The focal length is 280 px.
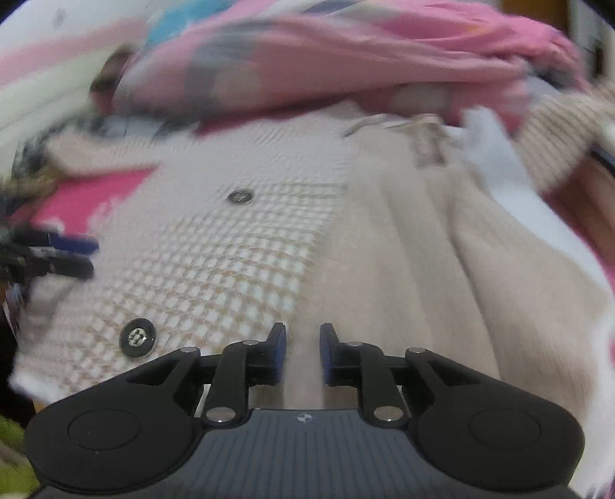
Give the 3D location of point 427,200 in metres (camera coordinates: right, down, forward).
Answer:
(0.103, -0.053, 0.226)

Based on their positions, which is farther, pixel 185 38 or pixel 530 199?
pixel 185 38

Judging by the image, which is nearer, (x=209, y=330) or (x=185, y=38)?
(x=209, y=330)

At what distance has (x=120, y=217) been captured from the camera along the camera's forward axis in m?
0.277

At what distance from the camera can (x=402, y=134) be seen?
391 mm

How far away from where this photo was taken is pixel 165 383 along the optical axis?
2.44 inches

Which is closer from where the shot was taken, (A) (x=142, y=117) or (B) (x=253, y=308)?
(B) (x=253, y=308)

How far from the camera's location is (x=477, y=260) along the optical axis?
0.165 metres

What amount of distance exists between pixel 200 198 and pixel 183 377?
10.11 inches

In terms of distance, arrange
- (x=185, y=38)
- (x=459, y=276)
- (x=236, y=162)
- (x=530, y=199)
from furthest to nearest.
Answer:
(x=185, y=38) > (x=236, y=162) > (x=530, y=199) > (x=459, y=276)

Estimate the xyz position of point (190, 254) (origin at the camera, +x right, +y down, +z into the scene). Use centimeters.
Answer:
(-9.2, -0.7, 21.5)

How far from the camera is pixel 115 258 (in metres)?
0.222

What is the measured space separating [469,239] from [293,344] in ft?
0.468

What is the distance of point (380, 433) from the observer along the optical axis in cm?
5.0

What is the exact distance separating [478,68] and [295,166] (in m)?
0.441

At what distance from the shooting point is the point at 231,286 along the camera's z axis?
186 millimetres

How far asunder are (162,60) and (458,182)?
0.645 meters

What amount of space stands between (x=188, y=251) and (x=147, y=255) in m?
0.042

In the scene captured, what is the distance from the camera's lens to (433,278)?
16.7 centimetres

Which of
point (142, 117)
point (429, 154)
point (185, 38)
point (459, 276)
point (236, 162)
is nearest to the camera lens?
point (459, 276)

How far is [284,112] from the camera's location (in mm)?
550

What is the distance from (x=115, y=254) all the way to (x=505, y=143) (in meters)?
0.392

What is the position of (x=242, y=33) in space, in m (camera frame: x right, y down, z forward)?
(-0.122, -0.441, 0.413)
